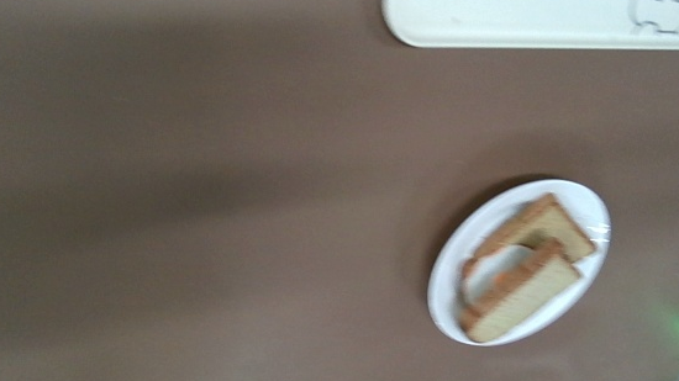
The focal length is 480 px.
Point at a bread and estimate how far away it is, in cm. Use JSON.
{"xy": [543, 274], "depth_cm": 49.6}
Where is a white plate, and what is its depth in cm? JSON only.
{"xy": [579, 200], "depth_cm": 51.1}
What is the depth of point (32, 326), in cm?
40.6
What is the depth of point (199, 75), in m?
0.353
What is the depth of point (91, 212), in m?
0.376
